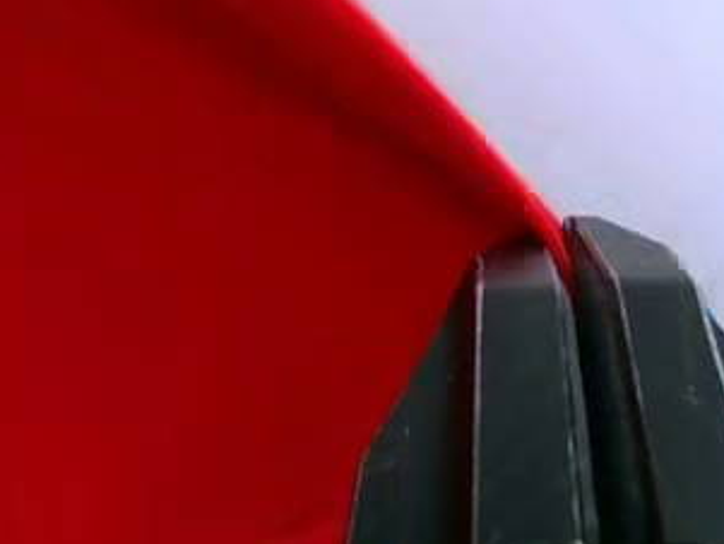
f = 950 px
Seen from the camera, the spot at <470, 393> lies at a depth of 6.7cm.
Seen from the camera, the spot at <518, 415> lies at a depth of 6.5cm.
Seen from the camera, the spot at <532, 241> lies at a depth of 8.9cm.
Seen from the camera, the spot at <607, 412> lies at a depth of 6.7cm.
